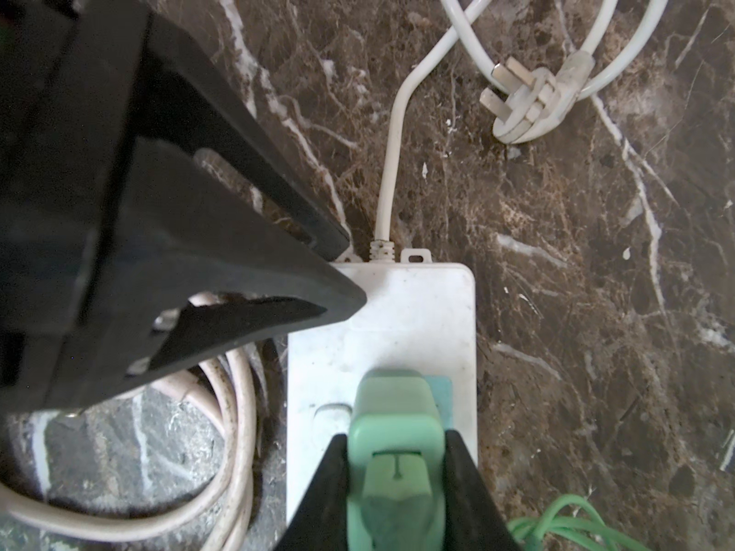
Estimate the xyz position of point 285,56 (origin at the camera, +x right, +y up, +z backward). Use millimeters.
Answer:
(-41, 104, -161)

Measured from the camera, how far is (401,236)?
158 mm

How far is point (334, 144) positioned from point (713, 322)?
231 millimetres

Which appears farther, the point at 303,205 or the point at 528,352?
the point at 528,352

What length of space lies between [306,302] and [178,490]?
115 mm

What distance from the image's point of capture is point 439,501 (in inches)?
2.97

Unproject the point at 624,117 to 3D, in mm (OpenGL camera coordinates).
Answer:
(146, 84, -161)

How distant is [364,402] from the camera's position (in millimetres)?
90

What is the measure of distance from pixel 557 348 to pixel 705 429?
0.10 meters

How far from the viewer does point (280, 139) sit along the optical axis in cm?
15.9

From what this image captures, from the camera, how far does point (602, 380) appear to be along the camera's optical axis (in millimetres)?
156

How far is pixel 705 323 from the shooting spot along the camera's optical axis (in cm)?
15.7

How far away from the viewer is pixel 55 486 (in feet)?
0.50

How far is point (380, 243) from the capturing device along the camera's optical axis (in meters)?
0.14

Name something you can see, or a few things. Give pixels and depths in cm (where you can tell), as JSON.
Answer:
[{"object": "teal end socket", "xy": [438, 386]}, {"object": "white power strip", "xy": [409, 310], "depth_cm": 12.5}, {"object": "marble table", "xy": [624, 286], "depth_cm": 15.8}, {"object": "trailing green cable", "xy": [572, 525]}]

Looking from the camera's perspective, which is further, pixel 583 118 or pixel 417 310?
pixel 583 118

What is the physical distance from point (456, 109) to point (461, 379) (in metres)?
0.13
